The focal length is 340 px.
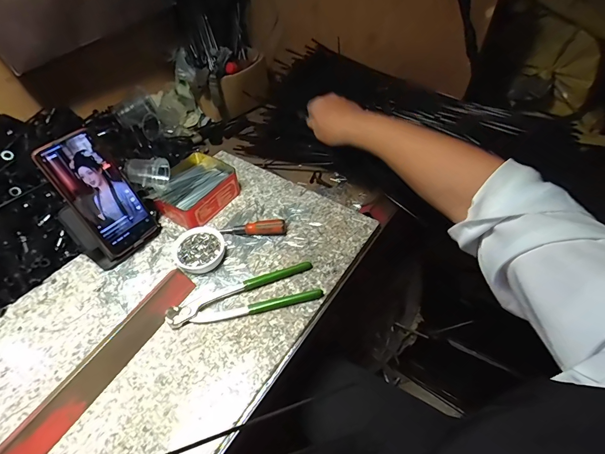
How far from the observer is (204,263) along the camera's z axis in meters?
0.483

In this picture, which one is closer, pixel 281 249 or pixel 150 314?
pixel 150 314

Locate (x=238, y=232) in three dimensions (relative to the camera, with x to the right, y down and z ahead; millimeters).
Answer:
(-100, 9, 534)

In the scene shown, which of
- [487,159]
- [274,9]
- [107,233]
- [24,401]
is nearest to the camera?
[487,159]

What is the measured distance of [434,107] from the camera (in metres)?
0.611

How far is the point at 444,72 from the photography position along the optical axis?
658mm

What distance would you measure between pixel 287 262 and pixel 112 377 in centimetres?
25.7

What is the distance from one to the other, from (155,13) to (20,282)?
484 millimetres

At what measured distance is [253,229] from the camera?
0.527 m

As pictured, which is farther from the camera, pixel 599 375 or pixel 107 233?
pixel 107 233

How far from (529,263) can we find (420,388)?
0.987m

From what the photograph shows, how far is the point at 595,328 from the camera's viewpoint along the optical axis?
22.5cm

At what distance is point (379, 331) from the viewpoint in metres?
0.943

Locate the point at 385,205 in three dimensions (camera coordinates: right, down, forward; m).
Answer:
(0.141, -0.036, 0.575)

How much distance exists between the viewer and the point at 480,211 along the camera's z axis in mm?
321

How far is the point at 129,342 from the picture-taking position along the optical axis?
41.3 centimetres

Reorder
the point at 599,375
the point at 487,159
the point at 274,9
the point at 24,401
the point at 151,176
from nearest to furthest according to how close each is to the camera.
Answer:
1. the point at 599,375
2. the point at 487,159
3. the point at 24,401
4. the point at 151,176
5. the point at 274,9

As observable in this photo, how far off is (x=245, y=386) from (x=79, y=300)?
26.9cm

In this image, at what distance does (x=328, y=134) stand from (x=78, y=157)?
338 millimetres

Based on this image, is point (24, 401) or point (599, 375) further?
point (24, 401)

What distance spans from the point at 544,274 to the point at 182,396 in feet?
1.237

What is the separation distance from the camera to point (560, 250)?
0.261 metres

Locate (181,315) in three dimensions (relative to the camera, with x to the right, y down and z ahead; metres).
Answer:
(-0.158, 0.116, 0.445)
